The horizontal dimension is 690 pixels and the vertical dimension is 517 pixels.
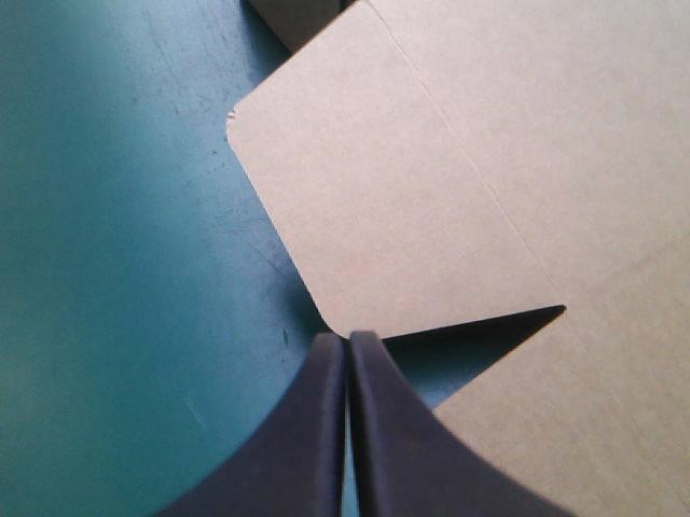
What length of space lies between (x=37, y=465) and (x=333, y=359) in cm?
21.8

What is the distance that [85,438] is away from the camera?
25.4 centimetres

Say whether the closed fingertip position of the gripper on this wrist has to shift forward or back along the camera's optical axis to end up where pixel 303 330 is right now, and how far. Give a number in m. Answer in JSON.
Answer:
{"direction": "forward", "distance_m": 0.163}

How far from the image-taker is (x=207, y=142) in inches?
13.95

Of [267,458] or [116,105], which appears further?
[116,105]

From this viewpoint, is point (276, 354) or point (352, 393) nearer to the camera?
point (352, 393)

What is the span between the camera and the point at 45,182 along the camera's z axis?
1.109 ft

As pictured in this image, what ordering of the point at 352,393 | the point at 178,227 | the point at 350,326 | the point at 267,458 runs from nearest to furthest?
the point at 267,458
the point at 352,393
the point at 350,326
the point at 178,227

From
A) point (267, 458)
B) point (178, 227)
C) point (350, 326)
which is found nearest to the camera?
point (267, 458)

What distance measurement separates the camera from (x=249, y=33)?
1.363ft

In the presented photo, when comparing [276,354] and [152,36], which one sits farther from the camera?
[152,36]

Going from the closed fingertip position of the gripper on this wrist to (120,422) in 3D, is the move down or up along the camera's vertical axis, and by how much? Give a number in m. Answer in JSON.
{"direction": "down", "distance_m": 0.060}

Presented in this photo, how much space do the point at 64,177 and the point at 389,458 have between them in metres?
0.33

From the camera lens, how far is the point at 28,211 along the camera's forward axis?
1.072 feet

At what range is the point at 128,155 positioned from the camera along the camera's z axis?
349 mm

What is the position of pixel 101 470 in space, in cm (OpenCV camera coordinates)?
(-10.9, 10.9, 24.6)

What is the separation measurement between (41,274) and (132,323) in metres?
0.07

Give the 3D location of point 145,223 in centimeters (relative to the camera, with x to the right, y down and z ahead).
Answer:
(-11.7, -0.5, 32.0)

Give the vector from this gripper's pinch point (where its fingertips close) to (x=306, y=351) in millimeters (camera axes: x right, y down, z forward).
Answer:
(-19, 31, 157)

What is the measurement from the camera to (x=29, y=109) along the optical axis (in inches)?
14.63

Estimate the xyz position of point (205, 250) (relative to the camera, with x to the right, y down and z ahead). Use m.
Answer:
(-0.078, 0.011, 0.309)

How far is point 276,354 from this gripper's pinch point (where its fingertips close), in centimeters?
16.2

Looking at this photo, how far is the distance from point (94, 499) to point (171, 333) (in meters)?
0.08

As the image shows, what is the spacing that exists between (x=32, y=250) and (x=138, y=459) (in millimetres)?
142

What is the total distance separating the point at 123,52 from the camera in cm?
40.1

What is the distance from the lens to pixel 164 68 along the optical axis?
393 mm

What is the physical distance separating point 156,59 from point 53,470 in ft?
0.92
